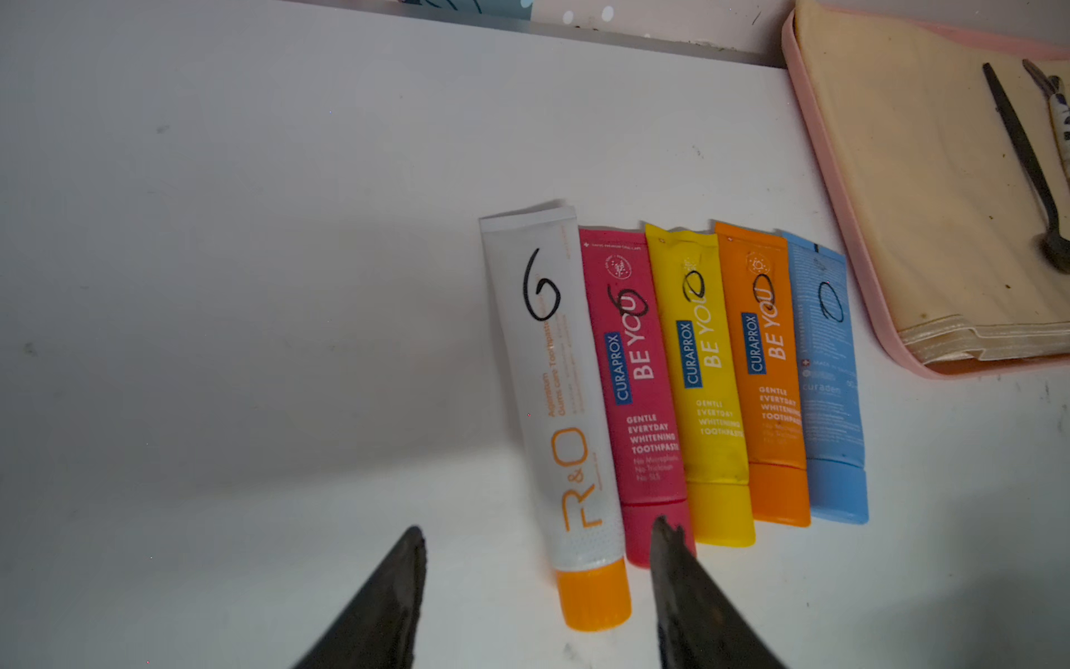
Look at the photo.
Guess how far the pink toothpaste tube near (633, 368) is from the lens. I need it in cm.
about 17.0 centimetres
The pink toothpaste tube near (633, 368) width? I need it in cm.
about 3.0 centimetres
